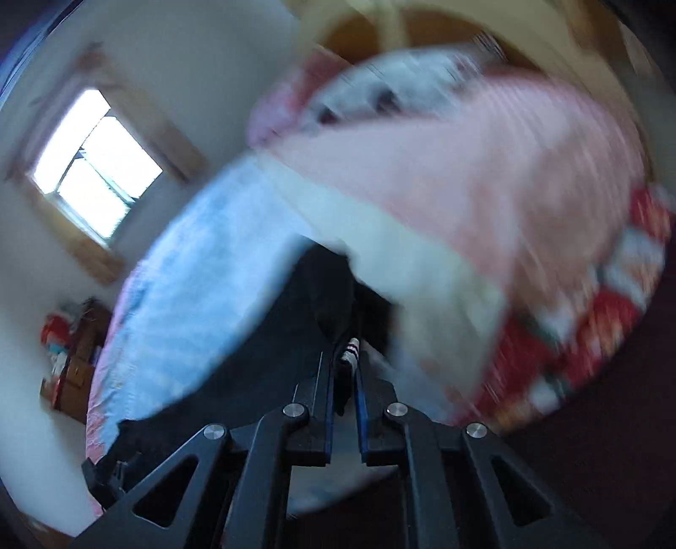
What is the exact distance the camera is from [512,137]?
0.212 metres

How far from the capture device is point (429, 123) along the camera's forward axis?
360 mm

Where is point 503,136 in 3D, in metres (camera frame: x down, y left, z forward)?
(-0.180, -0.191, 0.222)

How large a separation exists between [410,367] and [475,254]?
84mm

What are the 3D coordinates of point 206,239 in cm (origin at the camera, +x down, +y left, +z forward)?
(-14.4, 38.9, 67.4)

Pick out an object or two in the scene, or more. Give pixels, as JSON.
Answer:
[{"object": "pants", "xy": [262, 351]}, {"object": "small white tag", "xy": [350, 353]}]

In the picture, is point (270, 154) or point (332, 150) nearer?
point (332, 150)

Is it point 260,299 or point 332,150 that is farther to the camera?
point 332,150

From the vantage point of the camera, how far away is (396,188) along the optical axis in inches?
10.68

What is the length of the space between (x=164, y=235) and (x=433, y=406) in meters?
1.534

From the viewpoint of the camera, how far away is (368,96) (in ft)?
1.779

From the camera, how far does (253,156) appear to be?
1.123 metres

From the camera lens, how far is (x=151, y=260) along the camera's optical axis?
1.023m

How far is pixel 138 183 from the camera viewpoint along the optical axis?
1.726 m

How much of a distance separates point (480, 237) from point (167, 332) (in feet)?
1.848

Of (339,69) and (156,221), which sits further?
(156,221)

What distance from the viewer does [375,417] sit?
71 millimetres

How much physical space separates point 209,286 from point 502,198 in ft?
1.606
